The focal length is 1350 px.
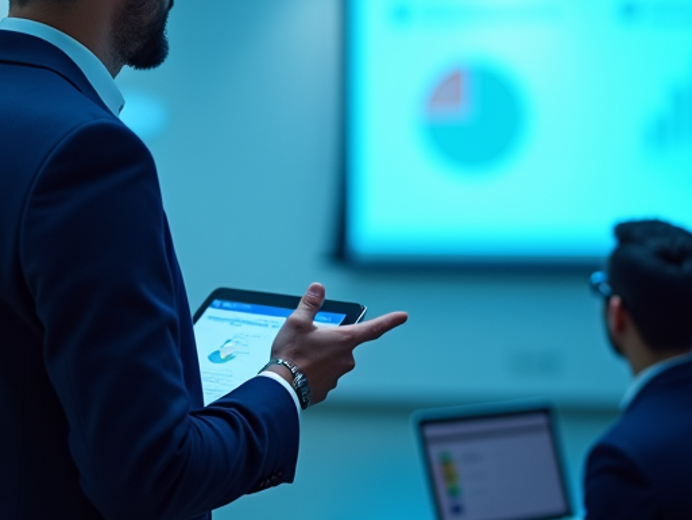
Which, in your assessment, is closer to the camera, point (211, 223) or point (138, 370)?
point (138, 370)

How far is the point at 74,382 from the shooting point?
1.16 metres

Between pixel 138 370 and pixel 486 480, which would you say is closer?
pixel 138 370

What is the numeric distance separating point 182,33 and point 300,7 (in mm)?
696

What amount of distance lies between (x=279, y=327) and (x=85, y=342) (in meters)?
0.36

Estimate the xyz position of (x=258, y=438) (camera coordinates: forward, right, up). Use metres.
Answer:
(1.28, -0.08, -0.17)

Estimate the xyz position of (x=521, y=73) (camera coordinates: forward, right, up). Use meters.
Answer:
(7.42, 0.97, 1.03)

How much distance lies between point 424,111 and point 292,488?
255 centimetres

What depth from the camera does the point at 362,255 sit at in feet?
24.9

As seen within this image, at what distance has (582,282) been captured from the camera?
748cm

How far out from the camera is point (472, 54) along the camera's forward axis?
745 cm

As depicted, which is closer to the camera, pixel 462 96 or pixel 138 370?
pixel 138 370

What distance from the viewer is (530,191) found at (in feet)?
24.4

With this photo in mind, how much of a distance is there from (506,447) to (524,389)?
187 inches

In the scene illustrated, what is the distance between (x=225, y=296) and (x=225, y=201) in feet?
20.0

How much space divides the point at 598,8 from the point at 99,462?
21.6 feet

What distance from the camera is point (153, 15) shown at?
137cm

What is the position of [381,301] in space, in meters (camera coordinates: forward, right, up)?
(7.58, 0.19, -0.23)

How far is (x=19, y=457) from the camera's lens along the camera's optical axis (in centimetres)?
124

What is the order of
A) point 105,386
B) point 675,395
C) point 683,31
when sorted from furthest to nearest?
point 683,31 > point 675,395 > point 105,386

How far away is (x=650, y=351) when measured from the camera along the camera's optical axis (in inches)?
96.9

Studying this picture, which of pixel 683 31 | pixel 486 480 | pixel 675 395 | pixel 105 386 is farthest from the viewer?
pixel 683 31

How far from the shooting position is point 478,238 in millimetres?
7518
